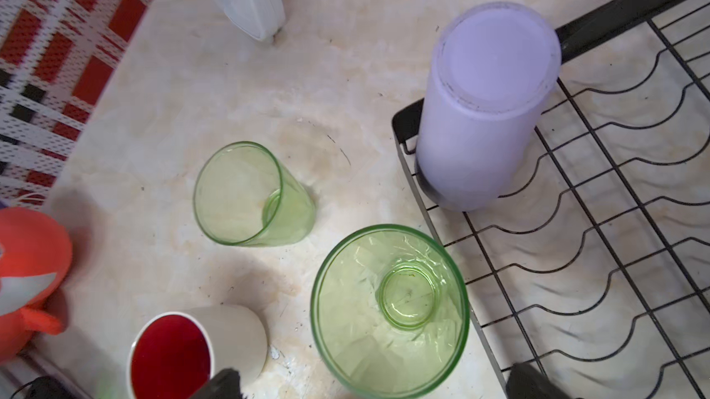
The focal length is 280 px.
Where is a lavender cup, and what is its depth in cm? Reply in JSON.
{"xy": [485, 107], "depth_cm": 13.4}
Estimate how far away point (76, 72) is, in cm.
43.2
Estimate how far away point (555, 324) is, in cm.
24.5
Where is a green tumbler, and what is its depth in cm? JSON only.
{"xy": [389, 314], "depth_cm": 27.4}
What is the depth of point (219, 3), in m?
0.356
